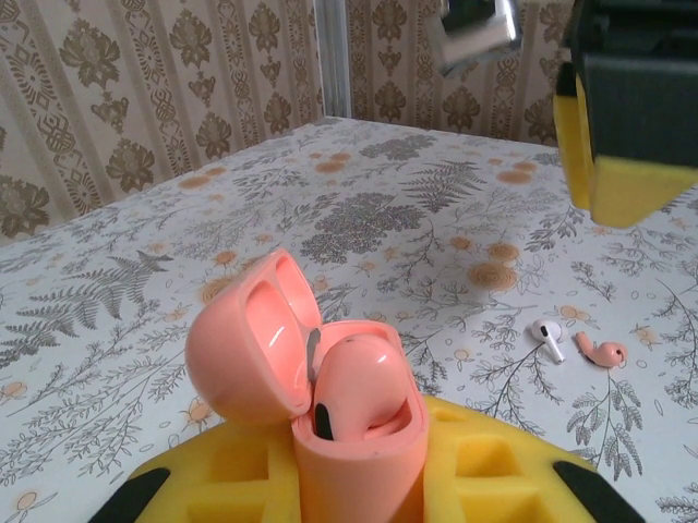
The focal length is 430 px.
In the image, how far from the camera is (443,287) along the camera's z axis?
0.344 meters

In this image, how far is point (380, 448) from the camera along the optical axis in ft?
0.188

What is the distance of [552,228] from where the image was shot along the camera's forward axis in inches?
16.17

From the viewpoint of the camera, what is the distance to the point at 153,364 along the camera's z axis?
0.950ft

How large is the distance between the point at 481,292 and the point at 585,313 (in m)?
0.074

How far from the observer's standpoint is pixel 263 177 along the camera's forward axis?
0.565 meters

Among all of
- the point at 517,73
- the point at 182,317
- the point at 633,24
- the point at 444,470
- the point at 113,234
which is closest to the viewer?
the point at 444,470

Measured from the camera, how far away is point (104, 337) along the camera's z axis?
31.5 cm

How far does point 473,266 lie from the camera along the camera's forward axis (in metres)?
0.365

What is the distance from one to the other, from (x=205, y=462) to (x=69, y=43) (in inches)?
22.85

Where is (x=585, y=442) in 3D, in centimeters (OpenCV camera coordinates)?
(12.3, 9.6, 22.3)

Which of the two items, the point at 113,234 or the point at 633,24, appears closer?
the point at 633,24

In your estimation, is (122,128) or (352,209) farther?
(122,128)

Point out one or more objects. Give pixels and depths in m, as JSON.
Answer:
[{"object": "charging case", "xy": [356, 463], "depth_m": 0.056}, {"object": "pink bud", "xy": [360, 381], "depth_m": 0.064}]

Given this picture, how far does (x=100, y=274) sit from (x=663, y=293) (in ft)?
1.554

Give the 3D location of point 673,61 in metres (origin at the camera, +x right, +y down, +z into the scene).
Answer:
(0.108, -0.068, 0.142)

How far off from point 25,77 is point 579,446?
0.604 metres

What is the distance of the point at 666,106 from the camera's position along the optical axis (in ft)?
0.470
